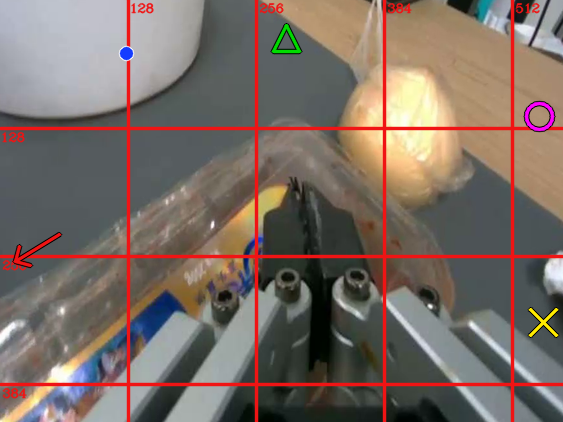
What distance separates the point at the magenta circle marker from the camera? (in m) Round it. 0.30 metres
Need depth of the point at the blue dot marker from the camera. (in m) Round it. 0.20 metres
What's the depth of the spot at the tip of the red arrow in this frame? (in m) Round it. 0.15 metres
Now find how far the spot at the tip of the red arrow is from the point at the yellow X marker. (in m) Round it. 0.28 metres
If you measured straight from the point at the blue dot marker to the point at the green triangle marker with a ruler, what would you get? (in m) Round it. 0.17 metres
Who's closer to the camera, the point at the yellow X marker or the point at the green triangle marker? The point at the yellow X marker
